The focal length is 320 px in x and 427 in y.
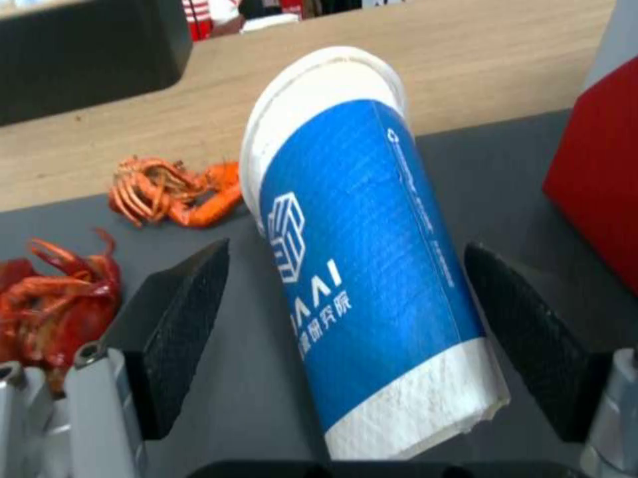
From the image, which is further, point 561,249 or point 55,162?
point 55,162

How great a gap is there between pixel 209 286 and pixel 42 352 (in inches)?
4.31

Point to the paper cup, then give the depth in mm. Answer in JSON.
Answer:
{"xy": [361, 259], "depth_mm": 110}

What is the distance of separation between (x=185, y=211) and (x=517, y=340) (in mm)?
205

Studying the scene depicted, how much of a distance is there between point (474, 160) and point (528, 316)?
0.489ft

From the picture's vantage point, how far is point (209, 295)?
4.52 inches

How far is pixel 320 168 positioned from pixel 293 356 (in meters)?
0.078

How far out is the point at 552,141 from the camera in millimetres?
223

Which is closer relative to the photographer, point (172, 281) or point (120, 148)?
point (172, 281)

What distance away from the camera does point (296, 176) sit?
126 millimetres

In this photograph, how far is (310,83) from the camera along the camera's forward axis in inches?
5.32

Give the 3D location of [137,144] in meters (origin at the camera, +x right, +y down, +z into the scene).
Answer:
(-0.178, -0.070, 0.311)

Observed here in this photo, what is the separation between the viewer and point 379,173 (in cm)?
11.9

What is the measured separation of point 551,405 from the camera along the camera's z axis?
0.286 ft

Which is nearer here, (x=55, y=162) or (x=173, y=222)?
(x=173, y=222)

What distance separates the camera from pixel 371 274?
0.108m

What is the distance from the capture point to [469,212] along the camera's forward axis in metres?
0.197

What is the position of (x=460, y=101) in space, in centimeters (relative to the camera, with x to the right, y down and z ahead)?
(11.9, -8.8, 27.1)
